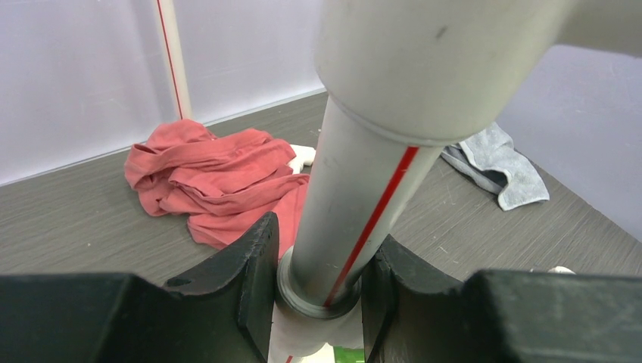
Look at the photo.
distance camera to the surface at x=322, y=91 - 768 mm
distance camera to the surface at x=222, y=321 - 61 mm
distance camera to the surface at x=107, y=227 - 461 mm
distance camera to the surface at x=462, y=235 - 563 mm
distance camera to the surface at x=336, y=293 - 112 mm
